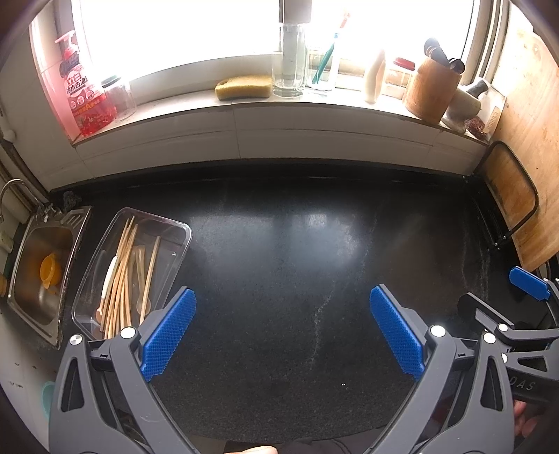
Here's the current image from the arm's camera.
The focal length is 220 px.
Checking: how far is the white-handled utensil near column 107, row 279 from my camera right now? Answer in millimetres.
approximately 304 mm

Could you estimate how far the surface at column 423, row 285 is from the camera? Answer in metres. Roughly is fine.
approximately 0.33 m

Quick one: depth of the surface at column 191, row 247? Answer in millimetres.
approximately 373 mm

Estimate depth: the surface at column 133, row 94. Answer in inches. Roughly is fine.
approximately 13 in

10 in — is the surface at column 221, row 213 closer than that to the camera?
no

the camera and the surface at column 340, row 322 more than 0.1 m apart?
yes

